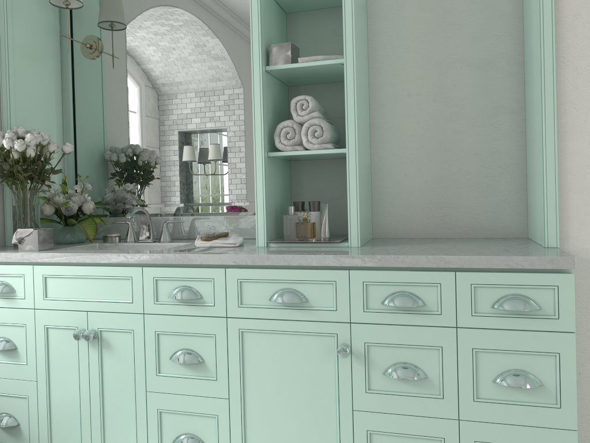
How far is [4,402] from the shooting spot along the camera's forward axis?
253 cm

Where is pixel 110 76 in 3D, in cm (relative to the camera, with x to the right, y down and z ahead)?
(-114, -76, 315)

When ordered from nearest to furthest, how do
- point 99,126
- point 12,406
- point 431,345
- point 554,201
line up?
point 431,345, point 554,201, point 12,406, point 99,126

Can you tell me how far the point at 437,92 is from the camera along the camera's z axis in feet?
8.62

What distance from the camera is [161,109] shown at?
306cm

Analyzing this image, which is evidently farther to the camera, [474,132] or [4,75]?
[4,75]

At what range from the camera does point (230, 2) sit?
293 cm

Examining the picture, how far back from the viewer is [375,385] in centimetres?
202

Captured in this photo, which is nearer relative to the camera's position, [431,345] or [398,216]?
[431,345]

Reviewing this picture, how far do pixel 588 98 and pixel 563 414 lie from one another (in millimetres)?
1223

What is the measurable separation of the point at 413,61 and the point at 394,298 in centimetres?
132

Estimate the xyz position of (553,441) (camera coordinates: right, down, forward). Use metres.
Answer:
(0.94, 0.87, 1.85)

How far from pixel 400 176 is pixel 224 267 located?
1061mm

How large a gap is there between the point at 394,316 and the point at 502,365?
16.7 inches

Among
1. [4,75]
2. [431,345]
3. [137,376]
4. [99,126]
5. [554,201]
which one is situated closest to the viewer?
[431,345]

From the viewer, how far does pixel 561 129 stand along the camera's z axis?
6.87 feet

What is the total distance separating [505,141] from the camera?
254 centimetres

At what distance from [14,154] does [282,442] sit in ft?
6.24

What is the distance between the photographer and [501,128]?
100 inches

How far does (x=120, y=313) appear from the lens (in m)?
2.33

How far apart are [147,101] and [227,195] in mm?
765

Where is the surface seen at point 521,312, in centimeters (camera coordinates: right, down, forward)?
(83, 41, 187)

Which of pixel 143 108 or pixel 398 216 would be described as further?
pixel 143 108
